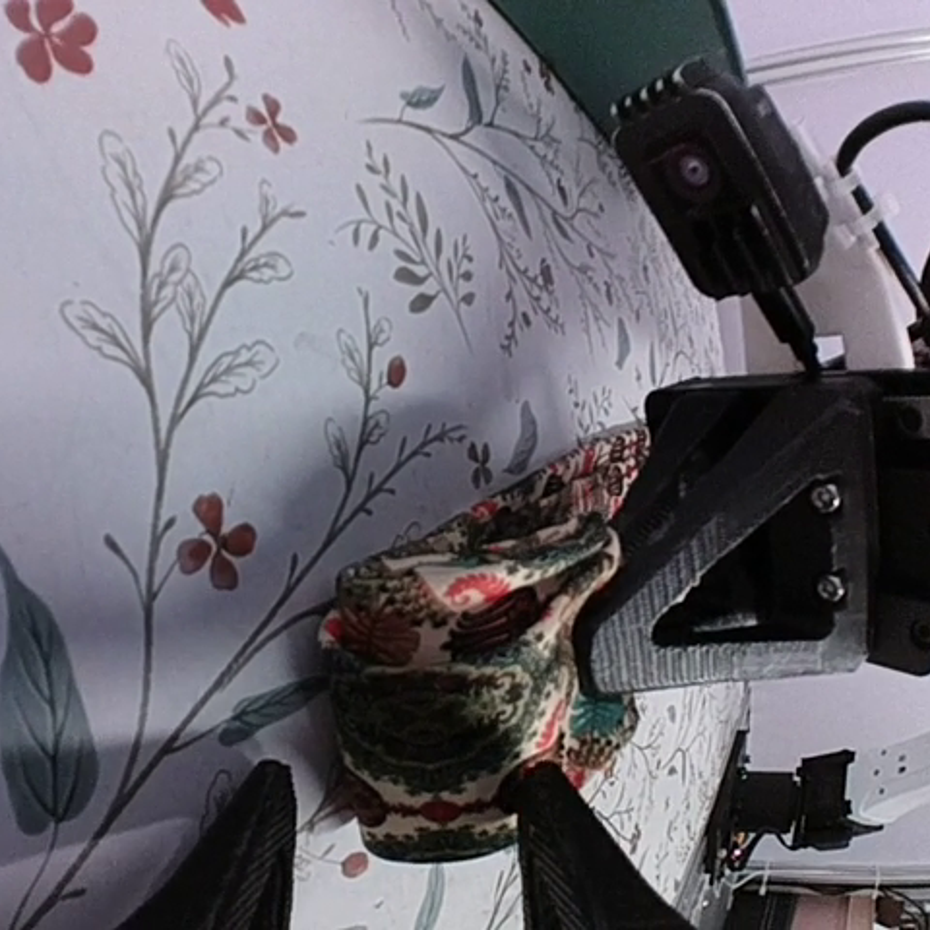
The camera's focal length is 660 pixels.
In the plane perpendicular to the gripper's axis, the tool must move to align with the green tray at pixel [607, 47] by 8.3 cm right and 14.1 cm up.
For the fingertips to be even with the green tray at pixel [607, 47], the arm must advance 21.9 cm.
